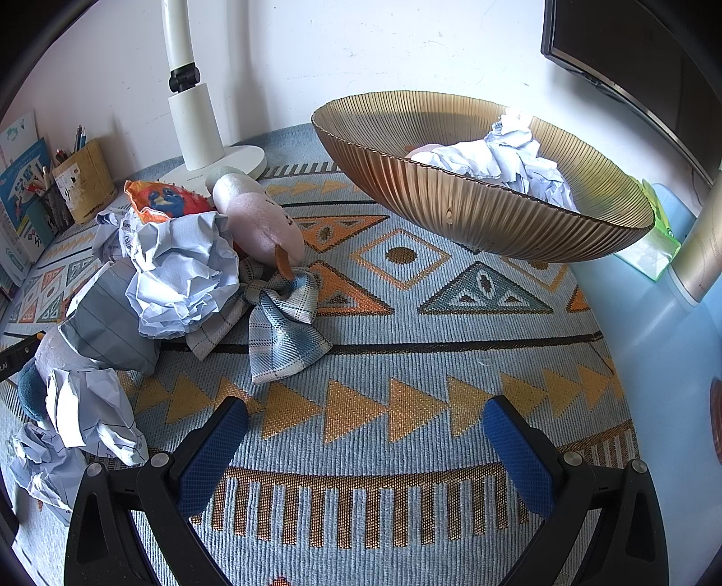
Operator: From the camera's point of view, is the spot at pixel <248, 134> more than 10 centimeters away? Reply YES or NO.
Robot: YES.
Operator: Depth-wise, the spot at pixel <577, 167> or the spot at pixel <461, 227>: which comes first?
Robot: spot at pixel <461, 227>
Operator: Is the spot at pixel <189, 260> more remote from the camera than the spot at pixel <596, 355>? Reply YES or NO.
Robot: NO.
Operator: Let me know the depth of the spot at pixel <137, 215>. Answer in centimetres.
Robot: 11.5
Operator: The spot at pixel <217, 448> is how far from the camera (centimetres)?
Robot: 8.0
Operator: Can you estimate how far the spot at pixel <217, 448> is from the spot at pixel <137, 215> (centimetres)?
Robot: 13.9
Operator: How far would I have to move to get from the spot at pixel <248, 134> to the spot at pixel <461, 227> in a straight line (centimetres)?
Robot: 33.3
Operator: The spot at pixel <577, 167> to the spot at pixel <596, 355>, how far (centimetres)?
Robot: 20.1
